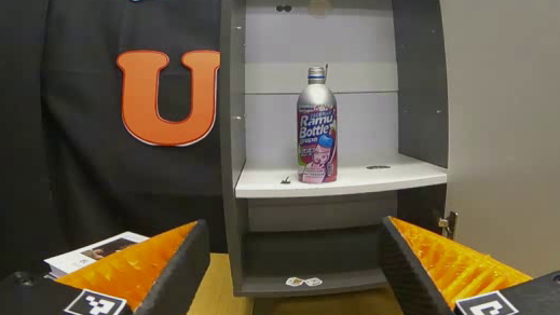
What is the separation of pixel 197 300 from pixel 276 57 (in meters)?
0.613

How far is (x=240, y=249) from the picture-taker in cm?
50.2

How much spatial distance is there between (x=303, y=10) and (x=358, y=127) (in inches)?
12.54

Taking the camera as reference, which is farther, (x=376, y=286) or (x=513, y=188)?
(x=376, y=286)

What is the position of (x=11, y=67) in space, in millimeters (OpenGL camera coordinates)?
(-715, 204, -680)

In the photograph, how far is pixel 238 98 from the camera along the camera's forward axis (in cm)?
56.6

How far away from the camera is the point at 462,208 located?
1.494 ft

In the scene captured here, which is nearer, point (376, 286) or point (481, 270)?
point (481, 270)

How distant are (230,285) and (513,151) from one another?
64.4 centimetres

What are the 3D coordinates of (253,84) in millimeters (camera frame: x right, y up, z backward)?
(-57, 170, -699)

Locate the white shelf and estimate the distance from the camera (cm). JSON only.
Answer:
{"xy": [372, 178], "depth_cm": 51.6}

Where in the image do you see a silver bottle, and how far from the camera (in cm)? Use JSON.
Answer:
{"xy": [316, 124], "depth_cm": 48.8}

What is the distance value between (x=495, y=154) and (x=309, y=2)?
54.1cm

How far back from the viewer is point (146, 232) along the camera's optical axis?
2.967 ft

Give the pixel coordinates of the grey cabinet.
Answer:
[238,39]

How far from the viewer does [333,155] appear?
0.509m

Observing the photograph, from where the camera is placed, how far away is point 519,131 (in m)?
0.322

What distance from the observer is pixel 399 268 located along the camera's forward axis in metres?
0.125

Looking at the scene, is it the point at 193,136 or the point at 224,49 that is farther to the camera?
the point at 193,136

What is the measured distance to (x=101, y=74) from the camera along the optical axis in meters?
0.837
